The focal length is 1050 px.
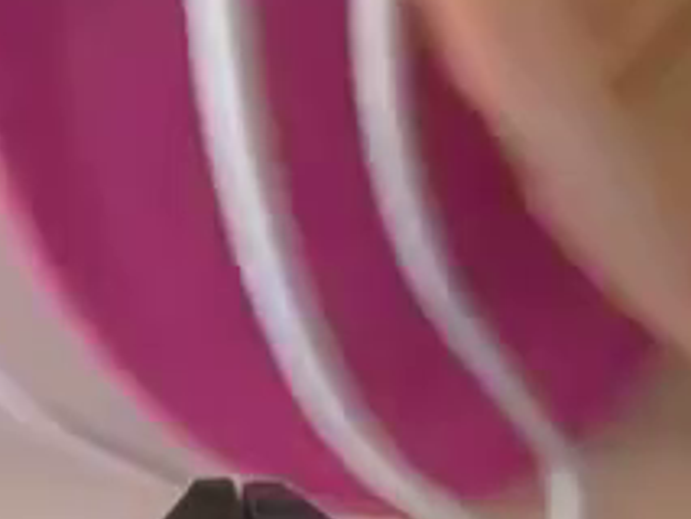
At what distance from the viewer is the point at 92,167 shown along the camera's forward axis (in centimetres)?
16.2

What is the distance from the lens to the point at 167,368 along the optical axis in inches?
6.44

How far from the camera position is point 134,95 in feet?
0.55

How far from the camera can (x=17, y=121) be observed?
0.515ft
